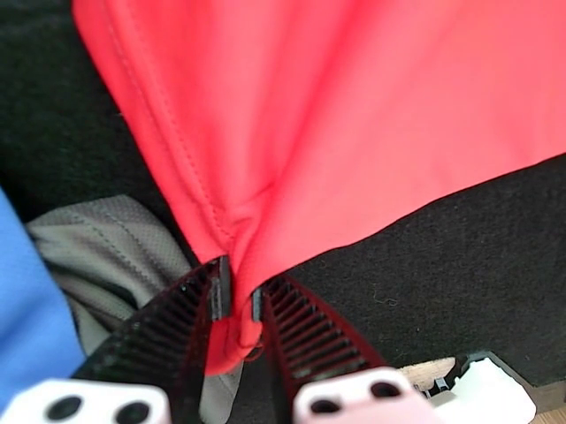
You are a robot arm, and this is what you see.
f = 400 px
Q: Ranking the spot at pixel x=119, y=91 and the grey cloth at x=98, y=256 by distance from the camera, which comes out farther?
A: the grey cloth at x=98, y=256
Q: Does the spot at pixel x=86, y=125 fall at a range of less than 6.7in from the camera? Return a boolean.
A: true
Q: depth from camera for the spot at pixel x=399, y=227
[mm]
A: 152mm
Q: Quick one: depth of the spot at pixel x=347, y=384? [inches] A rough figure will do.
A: 3in
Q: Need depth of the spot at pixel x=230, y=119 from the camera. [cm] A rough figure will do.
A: 12cm
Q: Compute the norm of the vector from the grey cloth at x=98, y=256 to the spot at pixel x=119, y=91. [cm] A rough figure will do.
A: 6cm
